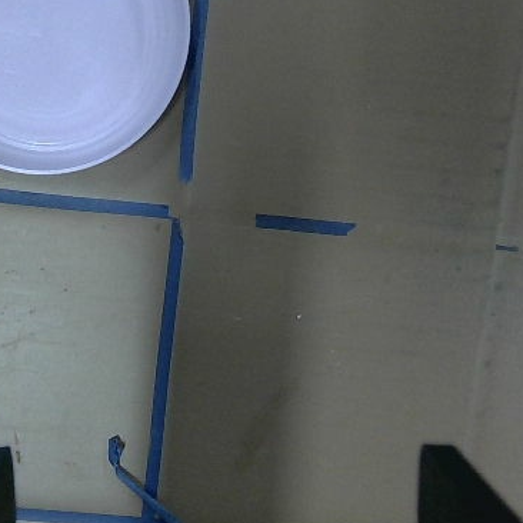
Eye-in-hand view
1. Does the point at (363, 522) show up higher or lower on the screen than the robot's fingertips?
lower
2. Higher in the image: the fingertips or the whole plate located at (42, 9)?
the whole plate located at (42, 9)
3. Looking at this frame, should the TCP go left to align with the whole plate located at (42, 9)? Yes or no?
yes
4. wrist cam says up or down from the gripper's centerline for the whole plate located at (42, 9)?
up
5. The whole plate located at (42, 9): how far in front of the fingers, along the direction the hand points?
32.2 cm
